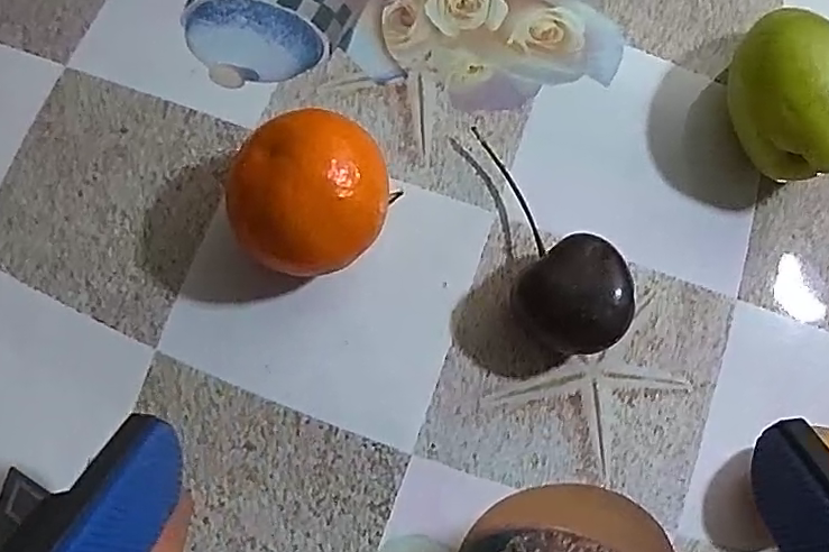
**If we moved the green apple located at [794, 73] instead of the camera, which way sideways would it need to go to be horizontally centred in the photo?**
left

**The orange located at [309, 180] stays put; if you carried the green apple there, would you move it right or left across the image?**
left

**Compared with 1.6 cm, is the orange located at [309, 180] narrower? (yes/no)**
no

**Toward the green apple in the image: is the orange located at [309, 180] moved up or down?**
up

